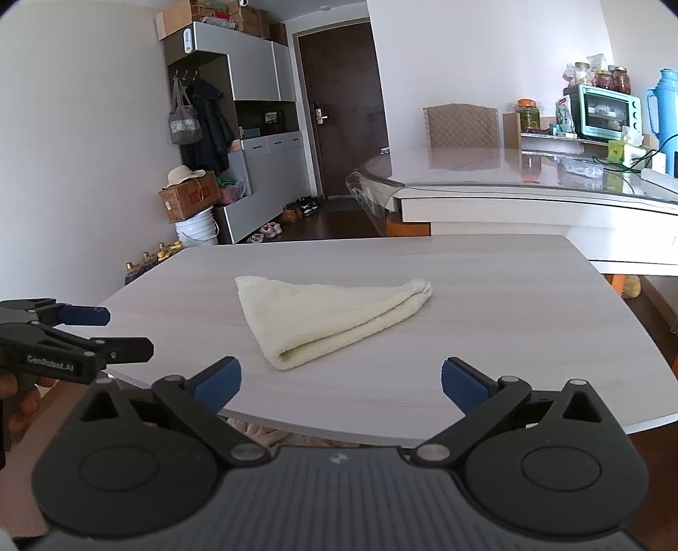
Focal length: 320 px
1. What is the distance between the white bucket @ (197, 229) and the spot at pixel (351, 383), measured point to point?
2102 mm
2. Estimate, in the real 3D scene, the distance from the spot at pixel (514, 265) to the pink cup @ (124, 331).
pink cup not found
